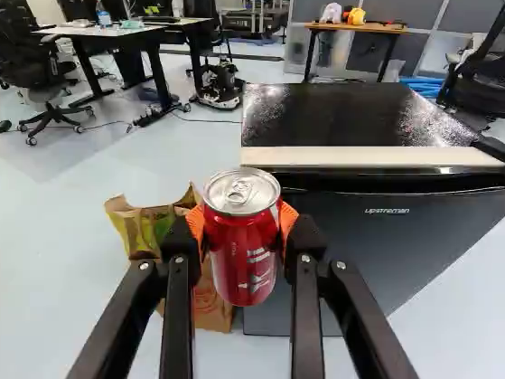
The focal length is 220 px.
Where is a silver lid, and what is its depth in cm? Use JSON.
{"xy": [243, 191], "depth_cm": 14.0}
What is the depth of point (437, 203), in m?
0.342
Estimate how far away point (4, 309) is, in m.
0.877
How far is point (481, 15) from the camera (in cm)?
219.1
